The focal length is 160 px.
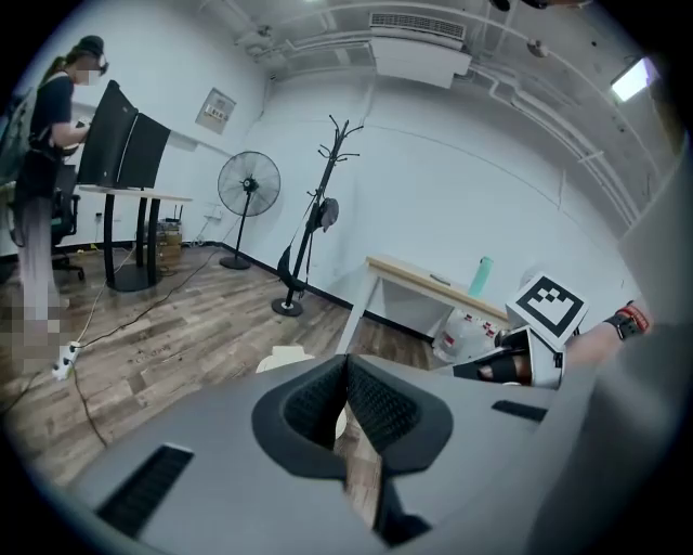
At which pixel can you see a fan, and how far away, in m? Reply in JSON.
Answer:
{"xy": [248, 186], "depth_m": 1.827}

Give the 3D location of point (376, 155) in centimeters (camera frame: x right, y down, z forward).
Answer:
(35.0, -141.3, 173.5)

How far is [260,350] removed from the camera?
956mm

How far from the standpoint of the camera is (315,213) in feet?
4.40

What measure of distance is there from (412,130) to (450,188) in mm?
868

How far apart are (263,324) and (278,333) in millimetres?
150

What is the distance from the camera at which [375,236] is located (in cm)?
187.2

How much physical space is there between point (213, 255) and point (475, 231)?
3.54 meters

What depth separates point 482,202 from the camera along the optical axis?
4.903 feet

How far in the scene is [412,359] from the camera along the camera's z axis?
1447 mm

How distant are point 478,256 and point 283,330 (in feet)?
7.00

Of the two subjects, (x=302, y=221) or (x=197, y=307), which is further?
(x=302, y=221)

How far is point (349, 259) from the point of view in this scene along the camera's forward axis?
198.6 cm

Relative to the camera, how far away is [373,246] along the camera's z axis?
1.89m

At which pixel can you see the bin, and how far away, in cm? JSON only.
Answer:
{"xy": [284, 359], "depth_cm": 49.3}

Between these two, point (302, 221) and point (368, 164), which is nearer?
point (368, 164)

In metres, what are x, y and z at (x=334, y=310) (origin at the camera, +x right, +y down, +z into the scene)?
(-0.153, 0.441, 1.897)

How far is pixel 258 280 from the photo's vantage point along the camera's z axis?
1937 millimetres

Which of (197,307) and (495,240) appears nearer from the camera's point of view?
(197,307)
